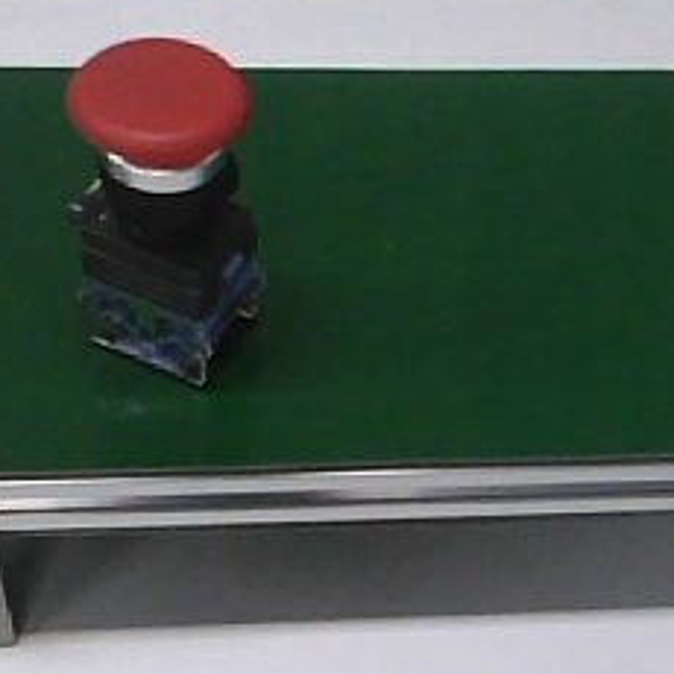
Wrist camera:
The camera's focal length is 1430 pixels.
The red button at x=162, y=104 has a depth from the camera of 0.318 meters.
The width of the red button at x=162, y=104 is 0.040 meters.
